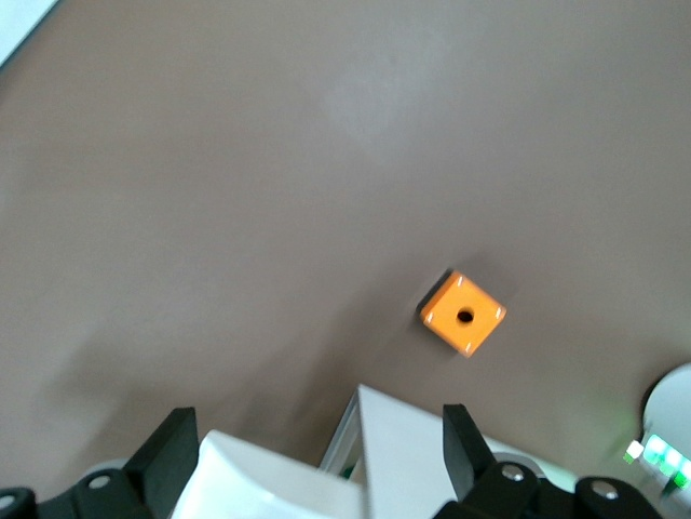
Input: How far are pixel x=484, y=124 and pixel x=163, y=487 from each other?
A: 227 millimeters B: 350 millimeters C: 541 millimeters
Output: C
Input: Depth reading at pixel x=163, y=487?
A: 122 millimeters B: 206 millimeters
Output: A
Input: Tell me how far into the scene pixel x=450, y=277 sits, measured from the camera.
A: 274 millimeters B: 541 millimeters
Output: B
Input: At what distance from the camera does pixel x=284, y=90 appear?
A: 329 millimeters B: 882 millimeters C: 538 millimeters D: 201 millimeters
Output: C
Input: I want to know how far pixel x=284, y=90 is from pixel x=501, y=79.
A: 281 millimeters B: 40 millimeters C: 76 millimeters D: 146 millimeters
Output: A
